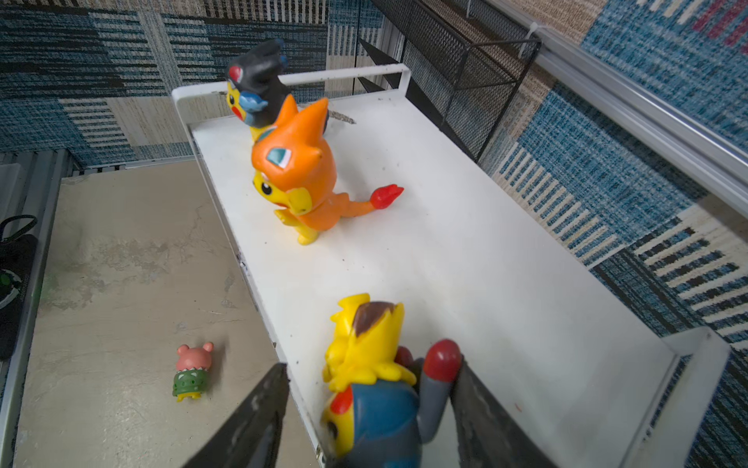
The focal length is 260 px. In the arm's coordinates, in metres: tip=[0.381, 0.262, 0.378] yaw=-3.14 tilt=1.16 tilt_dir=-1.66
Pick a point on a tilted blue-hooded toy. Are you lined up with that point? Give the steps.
Tilted blue-hooded toy: at (376, 408)
Where the gripper would land if it went straight down: (367, 381)
Gap right in the picture ≈ 0.001 m
Gap up in the picture ≈ -0.009 m
Picture right, in the arm's axes = (cos(yaw), sin(yaw)) = (cos(-3.14), sin(-3.14)) = (-1.000, -0.002)
Picture up, in the arm's axes = (-sin(yaw), cos(yaw)) = (0.002, -1.000)
Move = gap right × picture right + gap up × picture up = 0.001 × (-1.000, -0.002) + (-0.009) × (0.002, -1.000) = (-0.001, 0.009) m
New position = tip + move = (0.381, 0.262) + (-0.001, 0.009) = (0.380, 0.271) m
Distance to move = √((-0.001)² + 0.009²) = 0.009 m
Lined up (within 0.02 m)? 0.009 < 0.02, so yes
